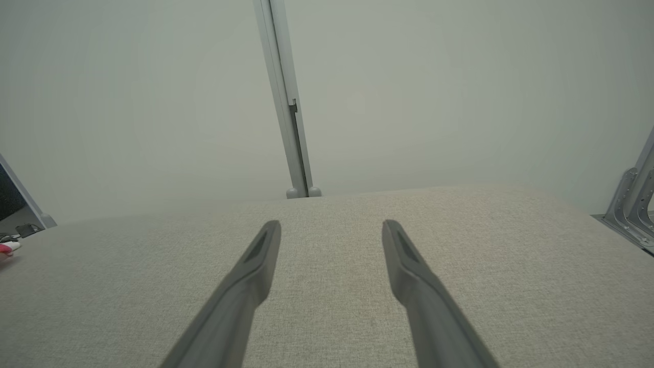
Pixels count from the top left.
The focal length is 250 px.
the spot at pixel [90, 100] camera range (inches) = 27.2
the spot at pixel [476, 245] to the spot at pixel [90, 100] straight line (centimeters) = 100.0
